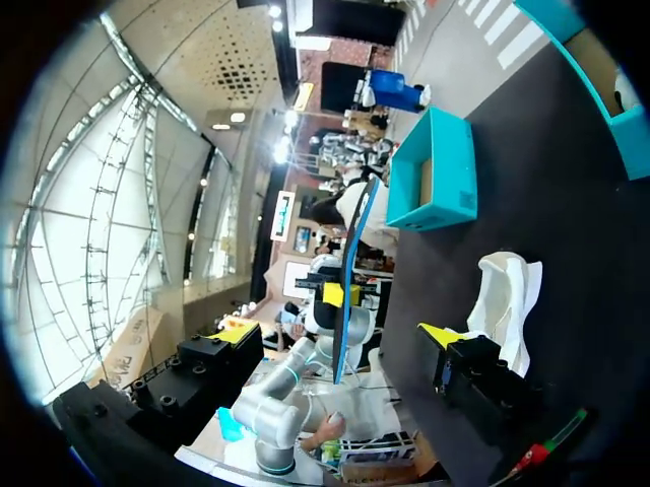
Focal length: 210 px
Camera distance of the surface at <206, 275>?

It's 5.679 m away.

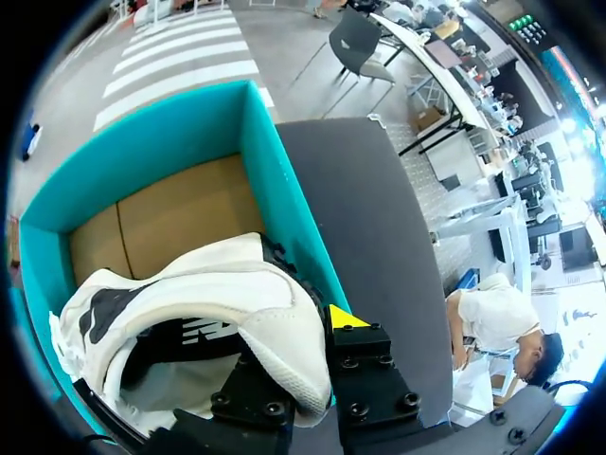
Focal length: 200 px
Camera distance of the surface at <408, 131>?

It's 1.650 m away.

